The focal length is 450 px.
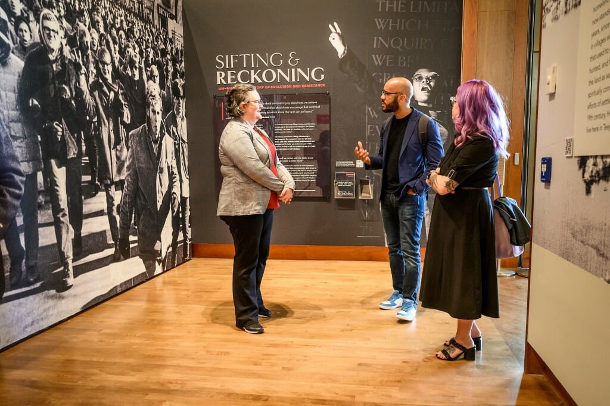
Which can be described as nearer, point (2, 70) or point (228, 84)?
point (2, 70)

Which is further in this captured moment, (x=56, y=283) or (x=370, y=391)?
(x=56, y=283)

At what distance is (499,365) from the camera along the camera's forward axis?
2574 millimetres

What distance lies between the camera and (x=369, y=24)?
504 cm

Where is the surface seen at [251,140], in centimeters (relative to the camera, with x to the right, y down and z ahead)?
(-36, -42, 299)

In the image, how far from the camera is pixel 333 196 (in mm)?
5289

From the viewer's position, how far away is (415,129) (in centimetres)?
324

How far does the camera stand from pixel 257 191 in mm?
3002

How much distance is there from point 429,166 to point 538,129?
90 cm

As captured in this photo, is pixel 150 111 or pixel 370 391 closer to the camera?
pixel 370 391

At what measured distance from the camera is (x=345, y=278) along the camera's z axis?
4.54 m

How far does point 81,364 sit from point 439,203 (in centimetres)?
228

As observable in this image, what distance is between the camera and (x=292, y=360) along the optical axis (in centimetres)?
266

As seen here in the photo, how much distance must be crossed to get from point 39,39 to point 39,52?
0.31 ft

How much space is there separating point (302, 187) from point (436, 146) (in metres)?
2.34

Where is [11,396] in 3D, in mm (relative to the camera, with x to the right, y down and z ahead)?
(-1500, 990, 2301)

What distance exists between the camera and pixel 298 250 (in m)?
5.39

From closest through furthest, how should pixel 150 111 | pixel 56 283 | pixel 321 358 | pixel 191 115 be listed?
pixel 321 358, pixel 56 283, pixel 150 111, pixel 191 115

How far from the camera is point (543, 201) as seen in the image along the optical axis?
2320 mm

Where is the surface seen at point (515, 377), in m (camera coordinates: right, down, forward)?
(1.14, 0.94, 2.43)

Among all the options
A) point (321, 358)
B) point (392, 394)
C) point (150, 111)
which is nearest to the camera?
point (392, 394)

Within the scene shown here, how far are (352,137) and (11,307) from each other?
365 cm

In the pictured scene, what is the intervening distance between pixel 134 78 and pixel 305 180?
2128 mm
